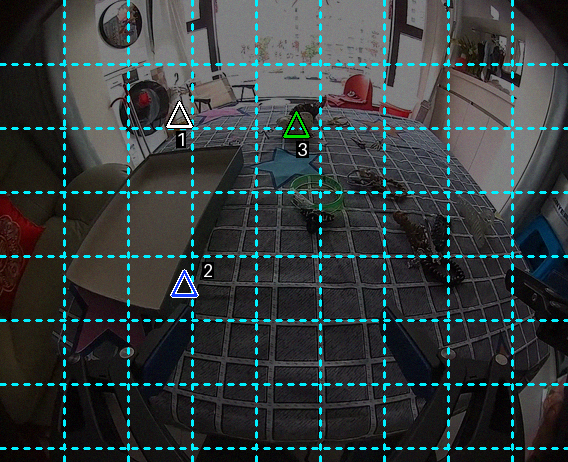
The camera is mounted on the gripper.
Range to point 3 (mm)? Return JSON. {"result_mm": 404}
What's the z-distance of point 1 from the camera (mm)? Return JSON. {"result_mm": 1741}
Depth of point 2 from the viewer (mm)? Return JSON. {"result_mm": 203}
